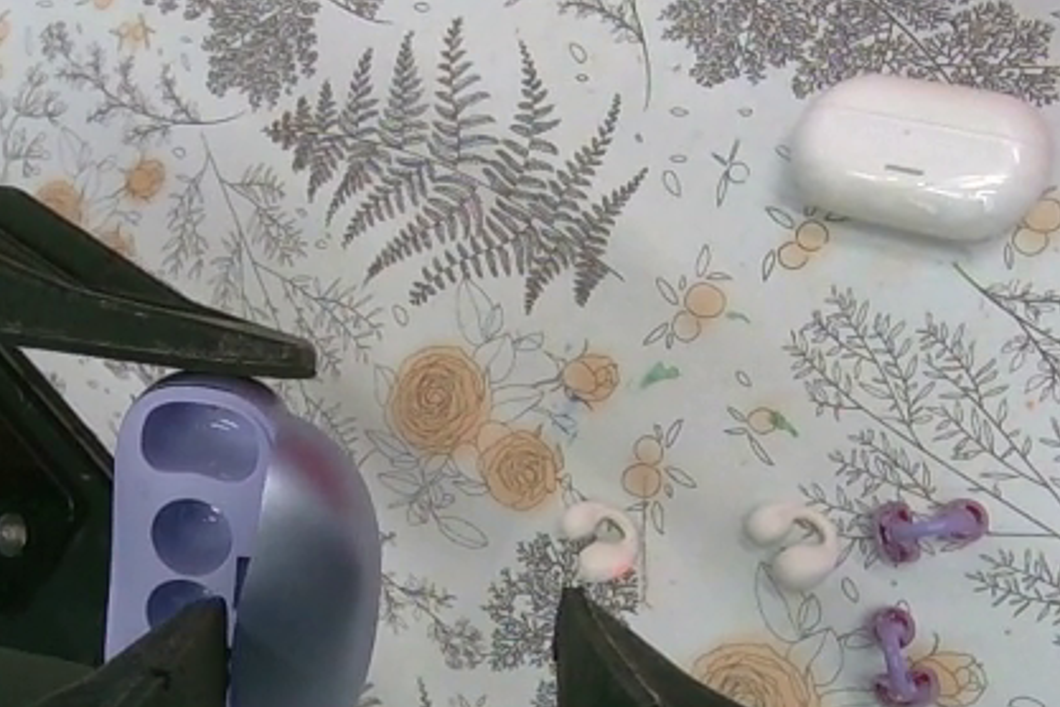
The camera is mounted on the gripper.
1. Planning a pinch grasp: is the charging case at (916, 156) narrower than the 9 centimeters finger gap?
yes
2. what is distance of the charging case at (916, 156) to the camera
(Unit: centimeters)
approximately 27.1 centimeters
